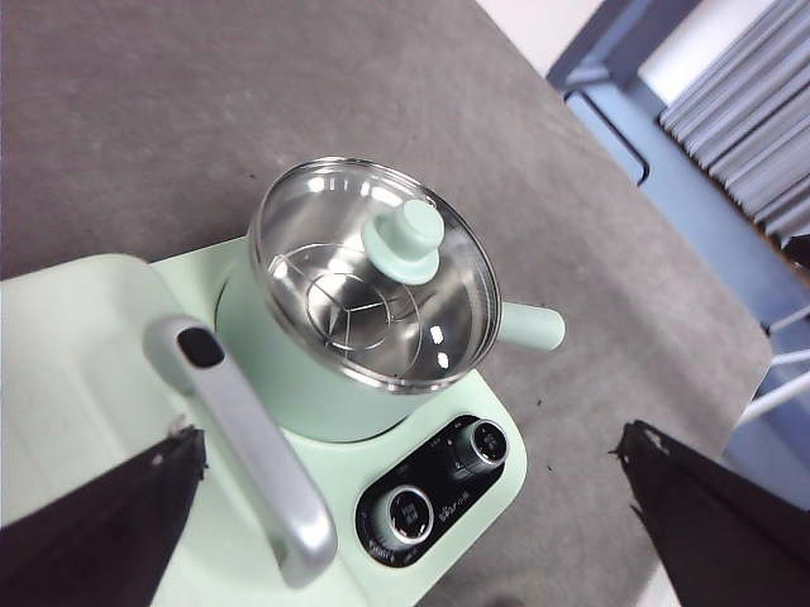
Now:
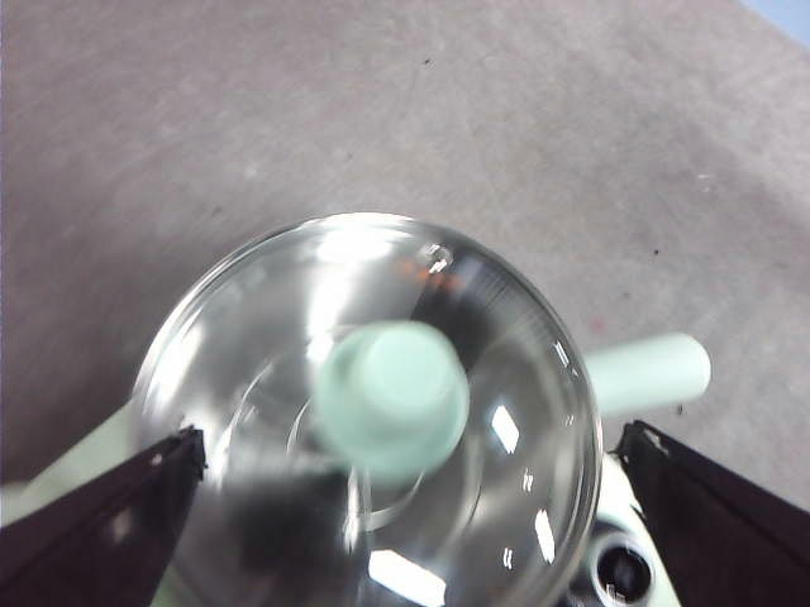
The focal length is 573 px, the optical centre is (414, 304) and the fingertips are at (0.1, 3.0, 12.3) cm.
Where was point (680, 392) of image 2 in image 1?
[545, 340]
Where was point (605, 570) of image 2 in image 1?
[479, 436]
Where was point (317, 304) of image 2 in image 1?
[349, 218]
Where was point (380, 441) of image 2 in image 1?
[396, 258]
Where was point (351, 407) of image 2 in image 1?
[383, 238]
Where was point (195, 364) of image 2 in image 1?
[283, 211]
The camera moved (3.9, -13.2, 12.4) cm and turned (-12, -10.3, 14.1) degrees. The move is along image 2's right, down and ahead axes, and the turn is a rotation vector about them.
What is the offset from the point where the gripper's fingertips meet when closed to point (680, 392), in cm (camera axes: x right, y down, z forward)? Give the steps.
In image 1: (545, 340)
Lens distortion: small
Corrected for the turn = (545, 340) rotated by (12, 10.3, -14.1) degrees = (652, 170)
Disparity in y = 170 - 392 = -222 px
Pixels from centre = 170 - 304 = -134 px
Depth = (focal length * move down - pixels from centre * move ahead) / disparity = (573 * (-13.2) - (-134) * 12.4) / (-222) = (-7563.6 - (-1661.6)) / (-222) = -5902 / (-222) = 26.6 cm
Right of the camera = (x - centre x) * depth / focal length = (680 - 414) * 26.6 / 573 = 12.3 cm
Down from the camera = (y - centre y) * depth / focal length = (392 - 304) * 26.6 / 573 = 4.1 cm
From the fingertips = (right, down, depth) - fingertips = (12.3, 4.1, 26.6) - (0.1, 3.0, 12.3) = (12.2, 1.1, 14.3) cm
Would closing now pinch that exact spot? no
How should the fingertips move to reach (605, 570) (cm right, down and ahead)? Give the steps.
In image 1: (479, 436)
Lens distortion: small
Corrected for the turn = (479, 436) rotated by (12, 10.3, -14.1) degrees = (600, 285)
Disparity in y = 285 - 570 = -285 px
Pixels from centre = 285 - 304 = -19 px
Depth = (focal length * move down - pixels from centre * move ahead) / disparity = (573 * (-13.2) - (-19) * 12.4) / (-285) = (-7563.6 - (-235.6)) / (-285) = -7328 / (-285) = 25.7 cm
Right of the camera = (x - centre x) * depth / focal length = (605 - 414) * 25.7 / 573 = 8.6 cm
Down from the camera = (y - centre y) * depth / focal length = (570 - 304) * 25.7 / 573 = 11.9 cm
From the fingertips = (right, down, depth) - fingertips = (8.6, 11.9, 25.7) - (0.1, 3.0, 12.3) = (8.5, 8.9, 13.4) cm
Would closing now pinch that exact spot? no
